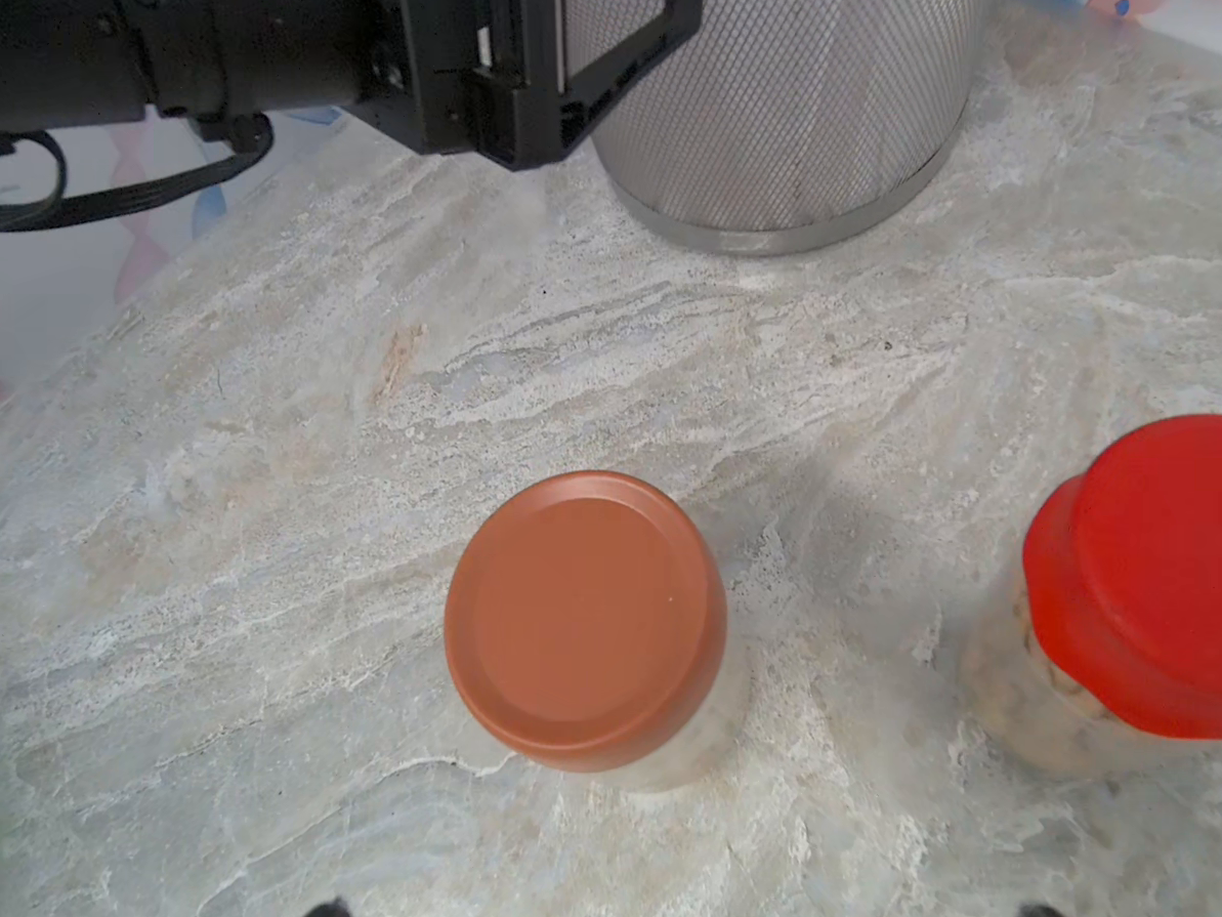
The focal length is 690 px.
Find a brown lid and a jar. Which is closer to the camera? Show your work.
Brown lid: at (588, 610), depth ~ 19.9 cm
Jar: at (1196, 596), depth ~ 15.3 cm
Compare the depths: 15.3 < 19.9
Answer: jar
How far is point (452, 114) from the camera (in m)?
0.19
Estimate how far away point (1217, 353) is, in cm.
31.0
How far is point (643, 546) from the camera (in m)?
0.20
